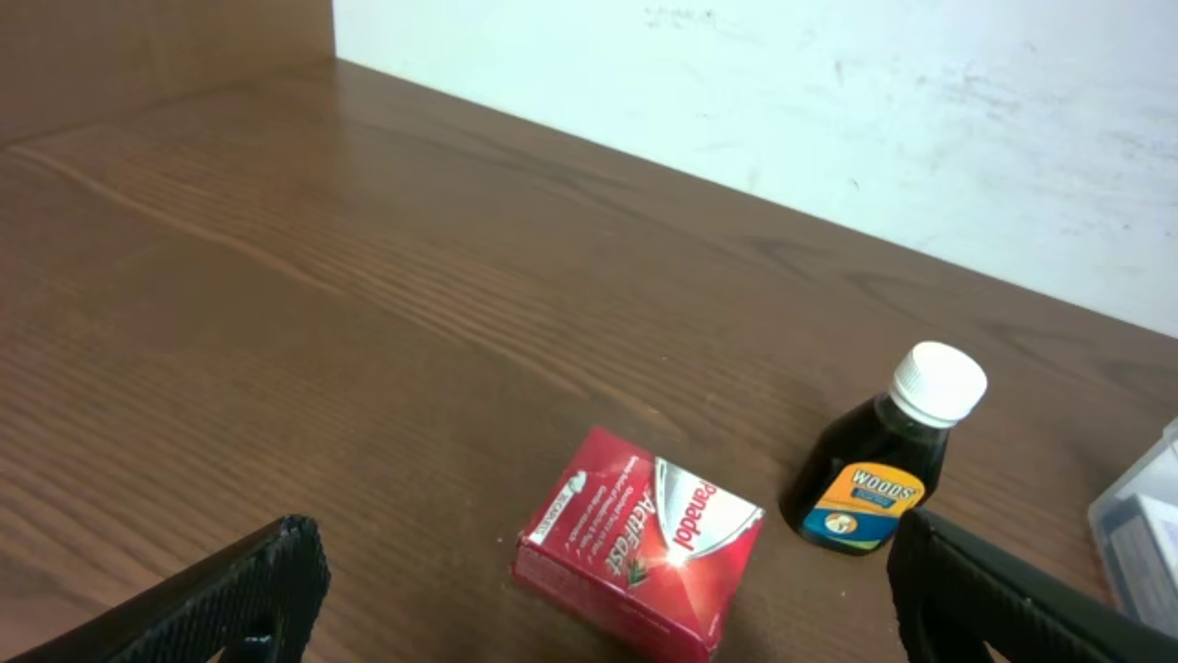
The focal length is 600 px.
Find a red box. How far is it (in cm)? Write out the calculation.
Position in the image: (635, 540)
Edges: (547, 502), (731, 595)
Span in pixels = sqrt((731 - 547)^2 + (595 - 502)^2) = 206 px
Real span: about 8.1 cm
Distance from the camera = focal length * real span / span in pixels = 600 * 8.1 / 206 = 23.6 cm
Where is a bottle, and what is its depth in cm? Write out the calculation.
Position in the image: (869, 476)
Edges: (849, 412), (932, 491)
Span in pixels = sqrt((932 - 849)^2 + (491 - 412)^2) = 115 px
Real span: about 4.7 cm
Distance from the camera = focal length * real span / span in pixels = 600 * 4.7 / 115 = 24.5 cm
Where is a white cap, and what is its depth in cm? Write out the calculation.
Position in the image: (939, 383)
Edges: (902, 361), (972, 408)
Span in pixels = sqrt((972 - 902)^2 + (408 - 361)^2) = 84 px
Real span: about 3.1 cm
Distance from the camera = focal length * real span / span in pixels = 600 * 3.1 / 84 = 22.1 cm
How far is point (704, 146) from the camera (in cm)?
59.7
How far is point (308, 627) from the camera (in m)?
0.091
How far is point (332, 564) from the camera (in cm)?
24.3
